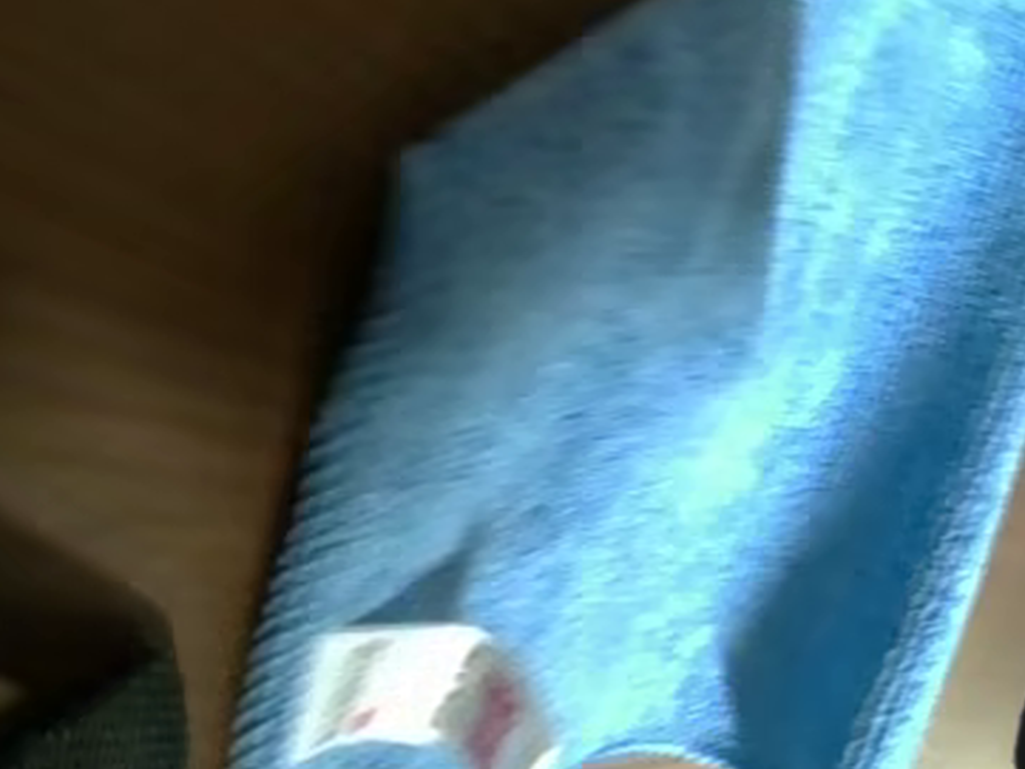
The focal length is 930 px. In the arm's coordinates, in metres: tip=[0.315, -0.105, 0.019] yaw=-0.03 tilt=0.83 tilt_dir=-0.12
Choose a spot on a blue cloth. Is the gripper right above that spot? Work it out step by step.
Blue cloth: at (748, 242)
Spot straight below the gripper: (401, 560)
Offset right in the picture ≈ 0.059 m
Offset up in the picture ≈ 0.027 m
Picture right, in the arm's axes = (cos(yaw), sin(yaw)) = (cos(-0.03), sin(-0.03)) = (1.000, -0.030)
Picture up, in the arm's axes = (-sin(yaw), cos(yaw)) = (0.030, 1.000)
Move = offset right × picture right + offset up × picture up = 0.059 × (1.000, -0.030) + 0.027 × (0.030, 1.000) = (0.060, 0.025) m
Goal = tip + move = (0.315, -0.105) + (0.060, 0.025) = (0.375, -0.080) m
Distance to move = √(0.060² + 0.025²) = 0.065 m
Lined up (within 0.02 m)? 0.065 ≥ 0.02, so no
